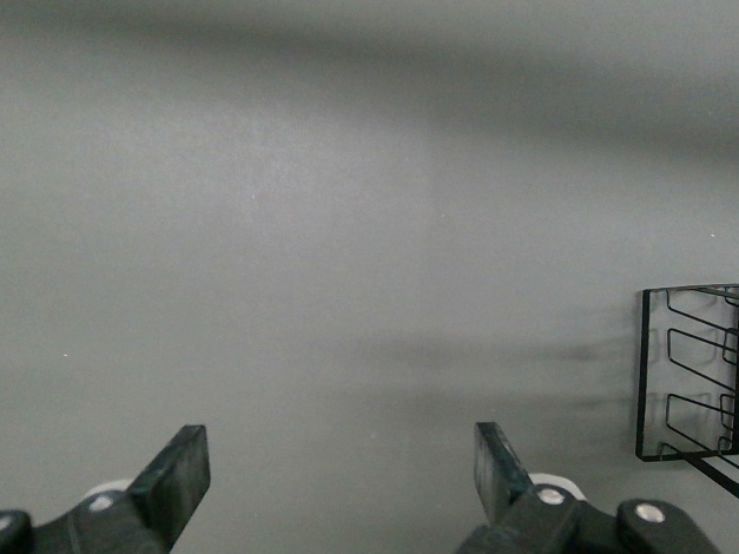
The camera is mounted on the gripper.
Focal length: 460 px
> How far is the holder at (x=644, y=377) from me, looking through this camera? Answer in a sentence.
The distance from the camera to the holder at (x=644, y=377) is 22.9 in.
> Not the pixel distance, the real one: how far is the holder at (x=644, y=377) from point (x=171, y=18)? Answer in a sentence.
The straight-line distance between the holder at (x=644, y=377) and point (x=171, y=18) is 28.6 in.
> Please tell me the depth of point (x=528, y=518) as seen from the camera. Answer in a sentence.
Point (x=528, y=518) lies at roughly 3.8 in from the camera.
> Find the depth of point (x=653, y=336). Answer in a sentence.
Point (x=653, y=336) sits 22.8 in from the camera.
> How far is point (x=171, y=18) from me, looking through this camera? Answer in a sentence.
The range from the camera to point (x=171, y=18) is 20.7 in.
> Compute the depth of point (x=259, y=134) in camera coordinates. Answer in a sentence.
In this image, the depth of point (x=259, y=134) is roughly 21.3 in.
